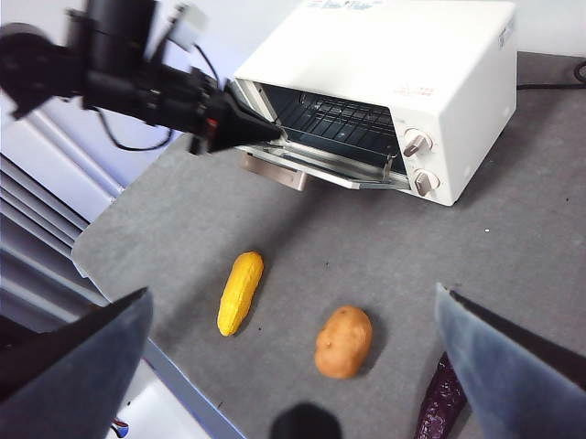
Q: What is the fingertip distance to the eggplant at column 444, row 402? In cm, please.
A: 38.1 centimetres
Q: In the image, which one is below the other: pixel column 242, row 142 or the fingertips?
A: The fingertips
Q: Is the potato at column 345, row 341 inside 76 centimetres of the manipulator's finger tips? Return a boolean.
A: True
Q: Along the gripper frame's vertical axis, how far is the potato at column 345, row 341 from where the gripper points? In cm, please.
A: 24.3 centimetres down
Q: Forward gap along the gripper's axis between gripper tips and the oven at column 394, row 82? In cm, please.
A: 40.3 centimetres
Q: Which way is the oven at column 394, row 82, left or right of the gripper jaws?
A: Right
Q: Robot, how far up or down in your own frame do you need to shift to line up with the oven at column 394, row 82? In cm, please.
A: 4.5 centimetres up
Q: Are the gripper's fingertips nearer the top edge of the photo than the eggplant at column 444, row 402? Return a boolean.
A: True
